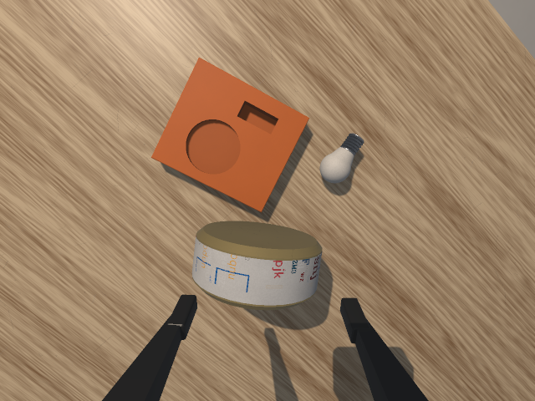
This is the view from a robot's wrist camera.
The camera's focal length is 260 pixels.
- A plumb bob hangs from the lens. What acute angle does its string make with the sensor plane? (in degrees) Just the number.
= 83
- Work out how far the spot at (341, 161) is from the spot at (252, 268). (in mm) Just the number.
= 109
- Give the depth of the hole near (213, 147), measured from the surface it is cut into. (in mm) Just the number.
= 3
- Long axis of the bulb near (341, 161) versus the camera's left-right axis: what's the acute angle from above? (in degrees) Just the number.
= 54
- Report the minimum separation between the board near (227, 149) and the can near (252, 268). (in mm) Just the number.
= 10
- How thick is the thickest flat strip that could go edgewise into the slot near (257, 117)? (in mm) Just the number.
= 13
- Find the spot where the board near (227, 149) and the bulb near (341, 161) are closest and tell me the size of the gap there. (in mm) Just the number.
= 25
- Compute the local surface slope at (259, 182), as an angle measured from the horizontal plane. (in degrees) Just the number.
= 0
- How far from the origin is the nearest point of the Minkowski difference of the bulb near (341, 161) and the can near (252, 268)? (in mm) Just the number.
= 45
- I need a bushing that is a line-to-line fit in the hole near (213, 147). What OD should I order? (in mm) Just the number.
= 41
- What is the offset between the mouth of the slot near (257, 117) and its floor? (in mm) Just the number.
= 10
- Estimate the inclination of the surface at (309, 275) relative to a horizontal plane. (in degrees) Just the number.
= 45
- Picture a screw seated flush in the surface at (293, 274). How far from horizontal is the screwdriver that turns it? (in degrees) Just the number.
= 65
